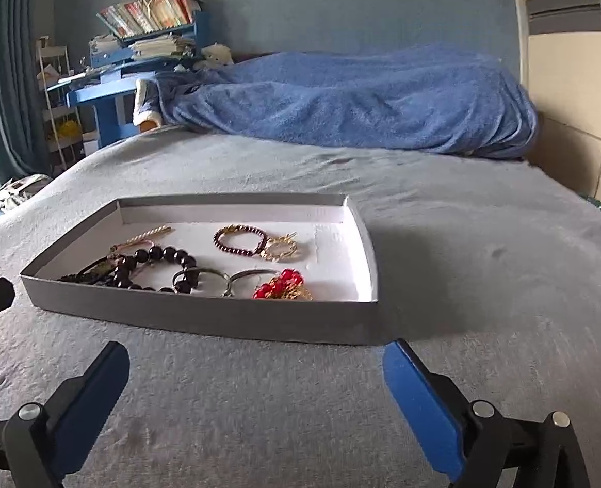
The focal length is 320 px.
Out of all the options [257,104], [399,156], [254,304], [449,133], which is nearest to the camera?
[254,304]

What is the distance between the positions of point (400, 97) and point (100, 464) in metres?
1.10

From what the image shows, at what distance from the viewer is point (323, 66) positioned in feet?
3.54

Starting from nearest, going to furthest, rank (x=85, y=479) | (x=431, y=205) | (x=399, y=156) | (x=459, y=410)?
1. (x=459, y=410)
2. (x=85, y=479)
3. (x=431, y=205)
4. (x=399, y=156)

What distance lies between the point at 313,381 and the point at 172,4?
1.94 metres

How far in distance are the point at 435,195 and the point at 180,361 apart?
0.46 meters

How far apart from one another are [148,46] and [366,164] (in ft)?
3.74

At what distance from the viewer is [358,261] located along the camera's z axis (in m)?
0.27

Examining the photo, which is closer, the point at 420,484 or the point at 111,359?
the point at 111,359

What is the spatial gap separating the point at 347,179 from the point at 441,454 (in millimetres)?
510

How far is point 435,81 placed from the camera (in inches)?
34.64

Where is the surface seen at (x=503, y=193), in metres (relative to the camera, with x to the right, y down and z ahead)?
(0.416, -0.105, 0.545)

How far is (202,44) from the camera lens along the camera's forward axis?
4.804 feet

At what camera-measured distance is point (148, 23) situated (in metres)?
1.33

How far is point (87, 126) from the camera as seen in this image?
1.77 metres

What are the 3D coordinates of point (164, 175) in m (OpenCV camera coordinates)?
(-0.265, -0.138, 0.578)

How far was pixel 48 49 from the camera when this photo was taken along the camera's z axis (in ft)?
4.42

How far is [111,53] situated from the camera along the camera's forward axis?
56.04 inches

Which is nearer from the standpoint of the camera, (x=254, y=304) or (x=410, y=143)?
(x=254, y=304)

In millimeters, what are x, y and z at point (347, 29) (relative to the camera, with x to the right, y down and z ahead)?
(307, -1184, 1461)

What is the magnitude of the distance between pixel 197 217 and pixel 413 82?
90.1 cm

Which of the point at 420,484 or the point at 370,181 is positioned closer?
the point at 420,484

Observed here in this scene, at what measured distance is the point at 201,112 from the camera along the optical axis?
3.226 feet
